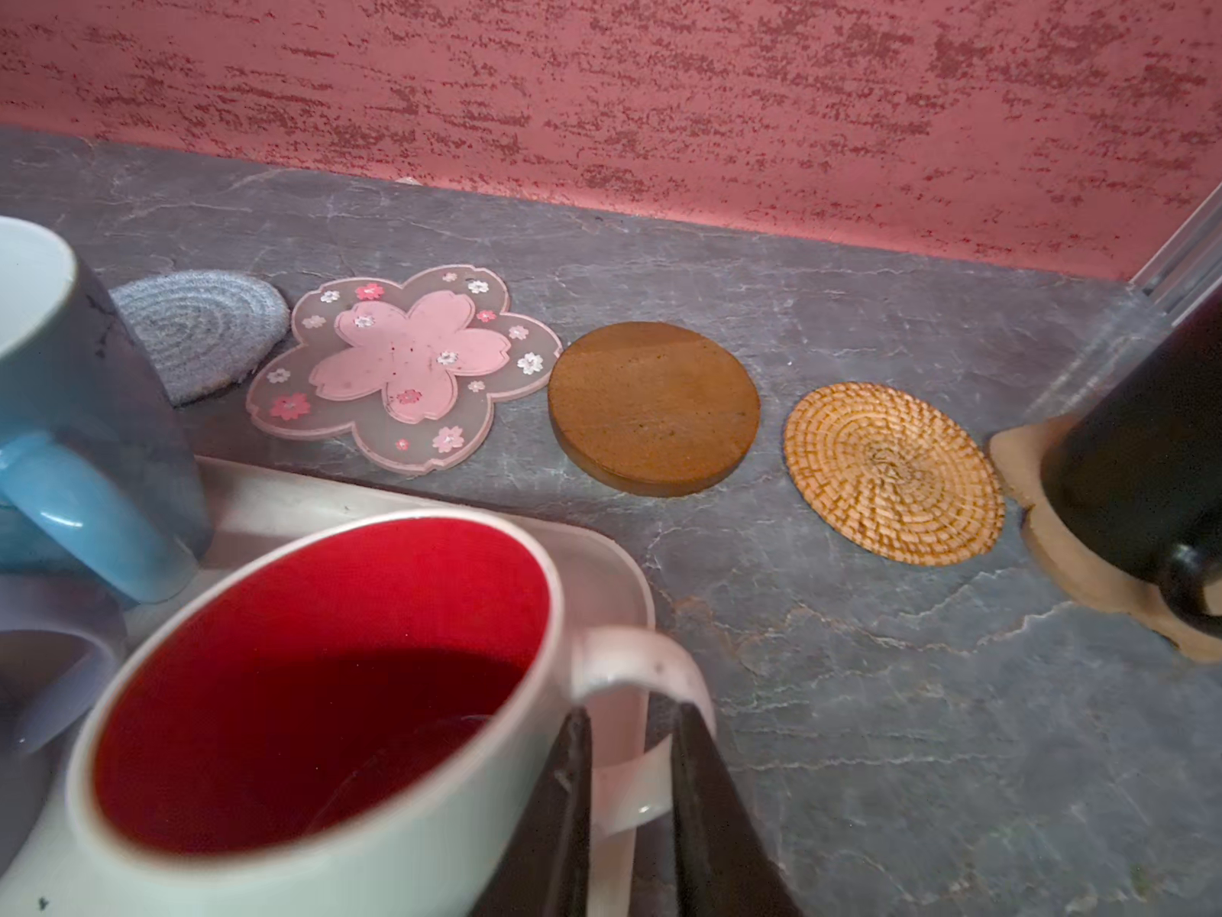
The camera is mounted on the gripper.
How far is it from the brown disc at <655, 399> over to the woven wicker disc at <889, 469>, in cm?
Looks like 12.2 centimeters.
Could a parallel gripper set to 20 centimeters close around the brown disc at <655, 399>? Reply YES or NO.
YES
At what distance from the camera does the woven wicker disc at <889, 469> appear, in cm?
Somewhere near 25.8 centimeters.
